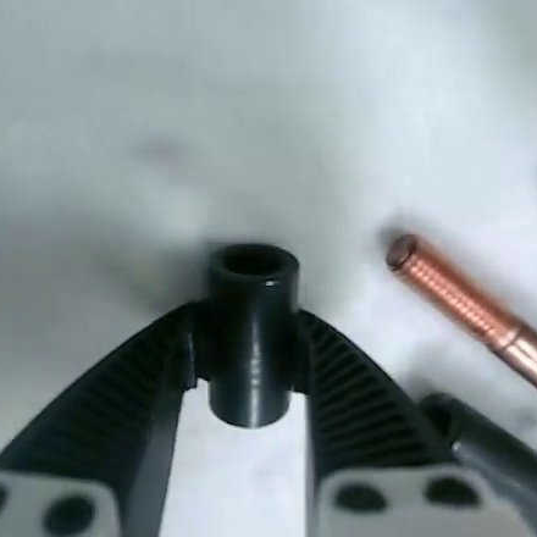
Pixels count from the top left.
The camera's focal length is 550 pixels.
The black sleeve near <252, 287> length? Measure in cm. 4.1 centimetres
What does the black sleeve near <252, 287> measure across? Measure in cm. 1.7 centimetres
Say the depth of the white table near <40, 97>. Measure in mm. 98 millimetres
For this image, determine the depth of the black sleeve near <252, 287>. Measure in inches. 4.4 inches
